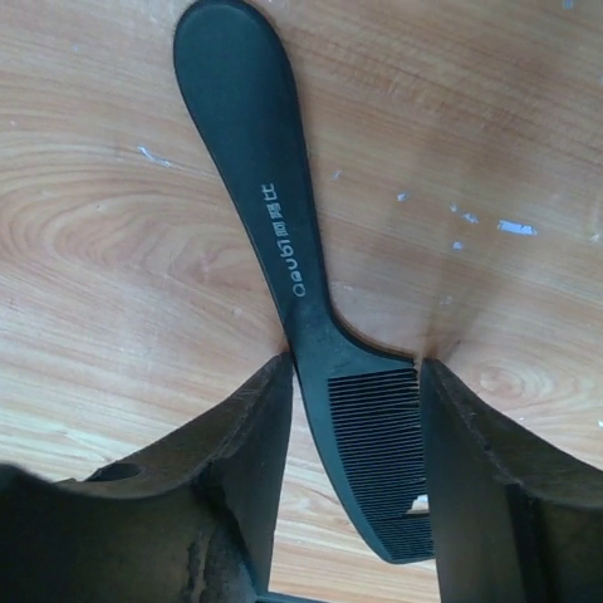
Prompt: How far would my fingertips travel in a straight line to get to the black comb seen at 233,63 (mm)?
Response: Roughly 83 millimetres.

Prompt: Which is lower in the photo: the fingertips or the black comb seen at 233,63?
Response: The fingertips.

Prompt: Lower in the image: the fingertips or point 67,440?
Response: Point 67,440.

